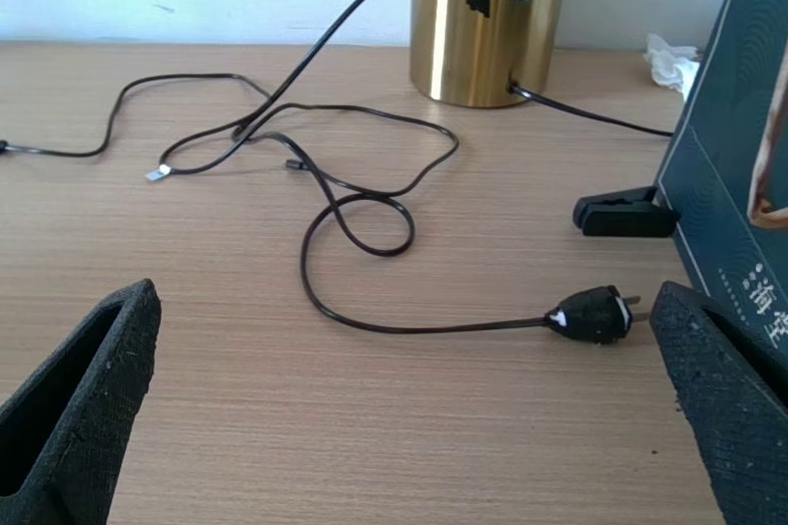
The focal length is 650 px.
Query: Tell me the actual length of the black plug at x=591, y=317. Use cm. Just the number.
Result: 4.4
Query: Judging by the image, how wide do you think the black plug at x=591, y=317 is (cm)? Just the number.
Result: 3.0
